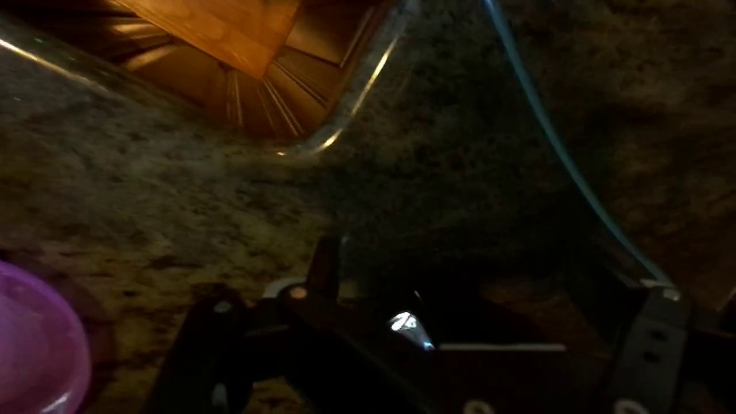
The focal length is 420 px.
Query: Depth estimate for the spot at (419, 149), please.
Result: approximately 0.376 m
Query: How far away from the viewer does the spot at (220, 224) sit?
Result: approximately 0.347 m
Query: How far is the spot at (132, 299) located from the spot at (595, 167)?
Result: approximately 0.460 m
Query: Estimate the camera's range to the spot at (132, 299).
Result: approximately 0.348 m
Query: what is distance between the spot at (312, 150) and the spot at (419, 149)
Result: approximately 0.095 m
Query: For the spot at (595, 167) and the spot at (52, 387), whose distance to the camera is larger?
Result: the spot at (595, 167)
